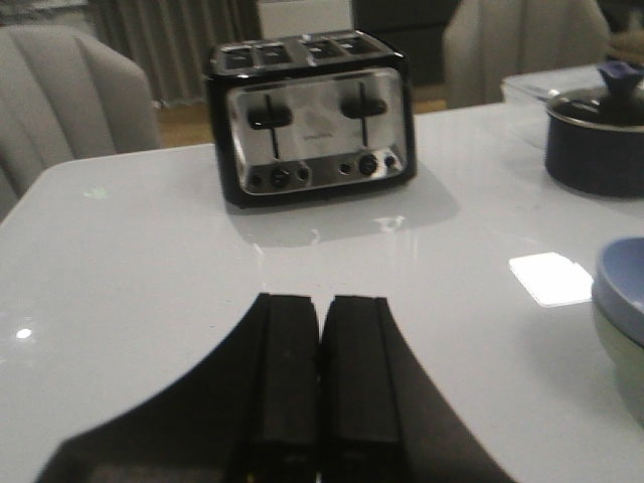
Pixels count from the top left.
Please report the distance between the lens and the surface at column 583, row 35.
Its depth is about 151.8 cm.
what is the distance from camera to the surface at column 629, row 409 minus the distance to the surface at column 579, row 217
Something like -22.4 cm.
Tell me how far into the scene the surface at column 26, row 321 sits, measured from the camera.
About 48.7 cm from the camera.
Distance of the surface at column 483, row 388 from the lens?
36.9 cm or so.
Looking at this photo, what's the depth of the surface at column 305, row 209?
Somewhere near 64.4 cm.
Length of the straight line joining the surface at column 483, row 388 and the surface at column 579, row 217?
It comes to 29.3 cm.
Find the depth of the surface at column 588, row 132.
That's 58.2 cm.
